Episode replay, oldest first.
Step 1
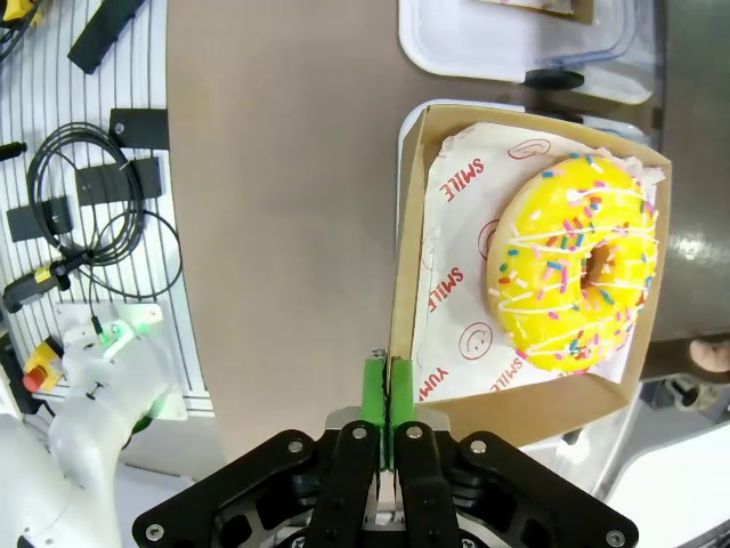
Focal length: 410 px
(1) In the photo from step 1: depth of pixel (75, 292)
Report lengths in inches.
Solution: 23.4
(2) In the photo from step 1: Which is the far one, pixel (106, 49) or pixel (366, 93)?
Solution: pixel (106, 49)
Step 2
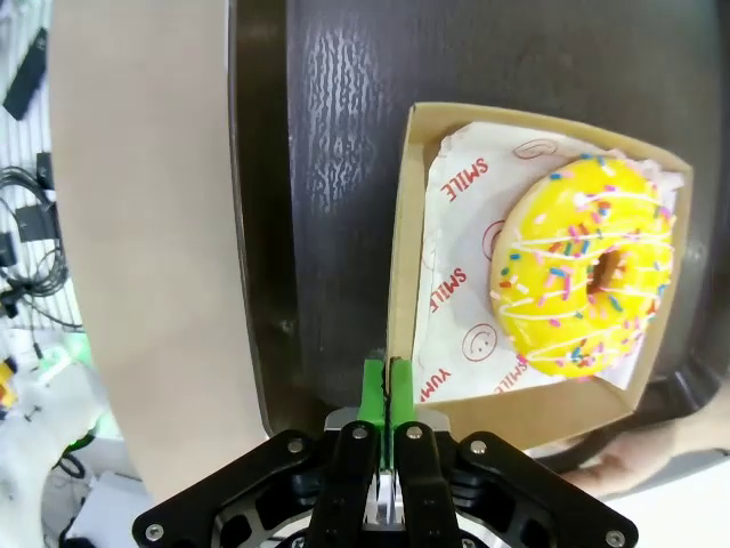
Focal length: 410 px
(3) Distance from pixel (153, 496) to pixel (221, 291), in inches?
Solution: 15.8
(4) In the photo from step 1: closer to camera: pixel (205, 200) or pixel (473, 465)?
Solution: pixel (473, 465)
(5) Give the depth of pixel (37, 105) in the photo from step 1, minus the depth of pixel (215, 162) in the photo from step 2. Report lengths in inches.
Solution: 4.1
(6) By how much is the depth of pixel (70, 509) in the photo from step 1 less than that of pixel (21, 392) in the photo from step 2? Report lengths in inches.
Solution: 7.1
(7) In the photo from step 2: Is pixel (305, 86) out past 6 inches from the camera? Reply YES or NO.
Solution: YES
